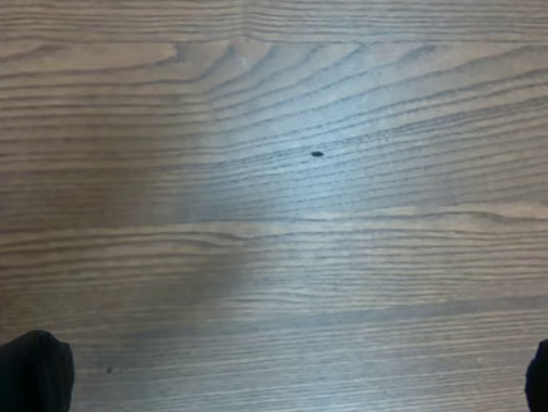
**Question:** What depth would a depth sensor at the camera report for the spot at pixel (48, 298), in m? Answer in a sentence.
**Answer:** It's 0.328 m away.

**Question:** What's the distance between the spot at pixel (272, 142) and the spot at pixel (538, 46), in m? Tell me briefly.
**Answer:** Best guess: 0.218 m.

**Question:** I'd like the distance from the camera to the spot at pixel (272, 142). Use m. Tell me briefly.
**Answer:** Depth: 0.338 m.

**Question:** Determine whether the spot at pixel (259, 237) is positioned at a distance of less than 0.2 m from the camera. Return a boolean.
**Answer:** false

